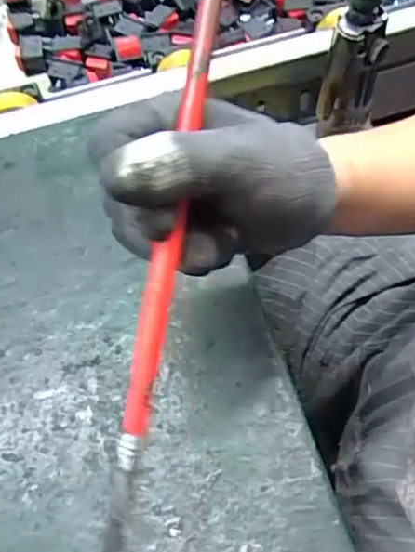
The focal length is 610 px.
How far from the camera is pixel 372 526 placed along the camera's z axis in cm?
38.4

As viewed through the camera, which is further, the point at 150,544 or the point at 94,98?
the point at 94,98

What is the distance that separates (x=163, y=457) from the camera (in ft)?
1.139

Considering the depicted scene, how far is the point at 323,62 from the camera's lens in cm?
48.6

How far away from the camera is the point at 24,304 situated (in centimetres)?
39.6

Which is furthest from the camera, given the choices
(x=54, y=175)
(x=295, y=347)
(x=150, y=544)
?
(x=295, y=347)

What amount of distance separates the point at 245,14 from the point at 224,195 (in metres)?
0.388

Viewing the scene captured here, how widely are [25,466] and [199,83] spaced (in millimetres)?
234

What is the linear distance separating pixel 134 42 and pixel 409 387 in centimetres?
38.7

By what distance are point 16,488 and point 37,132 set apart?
0.818ft

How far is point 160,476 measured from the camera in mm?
342

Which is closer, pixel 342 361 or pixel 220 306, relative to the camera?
pixel 220 306

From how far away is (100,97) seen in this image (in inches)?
19.75

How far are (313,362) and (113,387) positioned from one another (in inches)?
9.42

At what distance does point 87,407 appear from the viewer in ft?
1.193

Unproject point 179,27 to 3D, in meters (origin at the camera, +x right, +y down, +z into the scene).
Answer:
(-0.026, -0.232, 0.568)

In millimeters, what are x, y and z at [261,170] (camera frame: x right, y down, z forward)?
(22, -43, 247)

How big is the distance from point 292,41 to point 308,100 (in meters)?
0.055

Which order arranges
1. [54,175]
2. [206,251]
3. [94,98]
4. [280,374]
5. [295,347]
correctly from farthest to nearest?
[295,347] > [94,98] > [54,175] > [280,374] > [206,251]

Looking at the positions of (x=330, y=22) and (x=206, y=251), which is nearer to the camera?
(x=206, y=251)

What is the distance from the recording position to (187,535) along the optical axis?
0.328 meters

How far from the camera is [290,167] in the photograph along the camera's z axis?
0.262 metres

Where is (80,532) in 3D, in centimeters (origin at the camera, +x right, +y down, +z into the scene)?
(-6.7, 13.7, 33.3)
